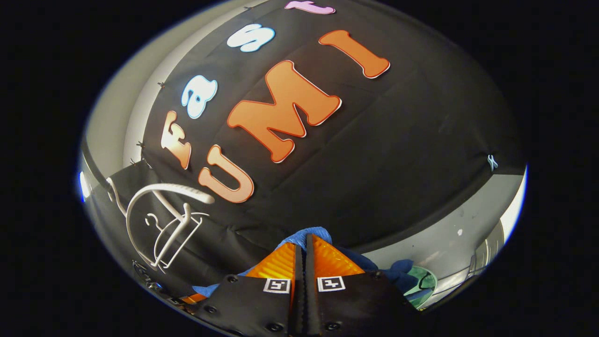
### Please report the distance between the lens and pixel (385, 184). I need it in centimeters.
63.7 cm.

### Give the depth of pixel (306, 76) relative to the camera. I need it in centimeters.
44.4 cm.

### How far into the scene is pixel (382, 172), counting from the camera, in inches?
23.8 in.

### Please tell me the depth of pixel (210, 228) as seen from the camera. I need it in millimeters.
773 mm.

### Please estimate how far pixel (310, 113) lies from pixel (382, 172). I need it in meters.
0.420 m.

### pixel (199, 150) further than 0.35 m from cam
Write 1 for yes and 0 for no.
1

